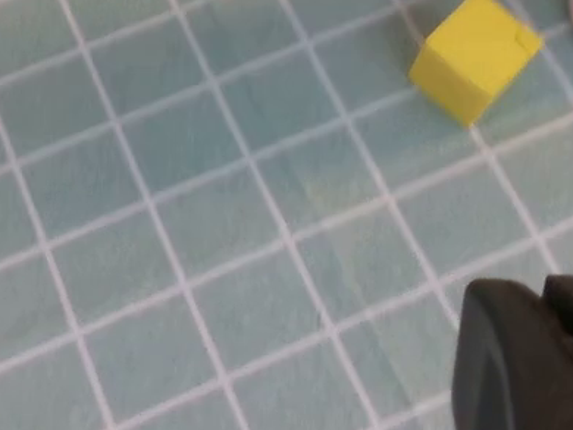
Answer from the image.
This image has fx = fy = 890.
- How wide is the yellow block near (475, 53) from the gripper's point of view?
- 0.047 metres
